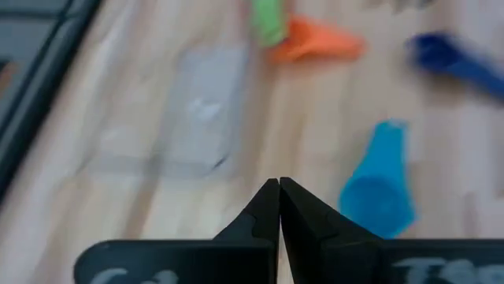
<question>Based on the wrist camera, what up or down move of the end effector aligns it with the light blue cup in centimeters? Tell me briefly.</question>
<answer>8.5 centimetres down relative to the gripper axis.</answer>
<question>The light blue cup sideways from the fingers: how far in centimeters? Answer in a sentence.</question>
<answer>I'd say 11.4 centimetres right.</answer>
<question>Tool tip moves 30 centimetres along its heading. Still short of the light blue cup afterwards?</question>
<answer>no</answer>
